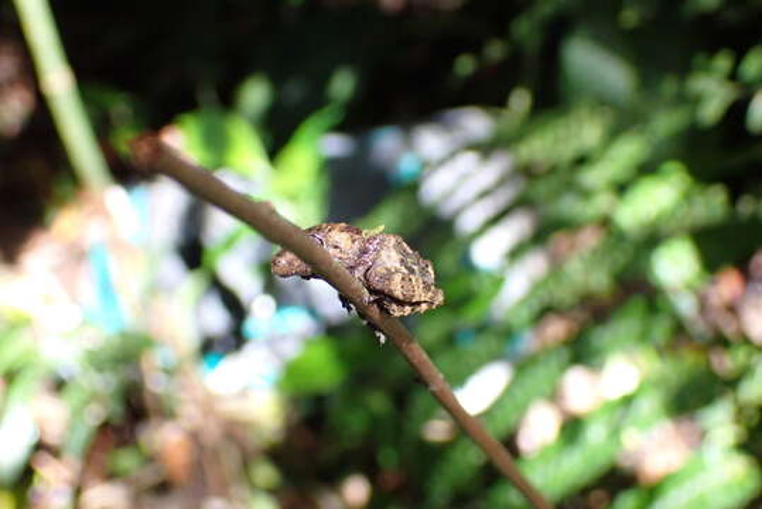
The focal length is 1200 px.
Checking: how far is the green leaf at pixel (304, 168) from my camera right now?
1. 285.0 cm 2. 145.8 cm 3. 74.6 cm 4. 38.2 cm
3.
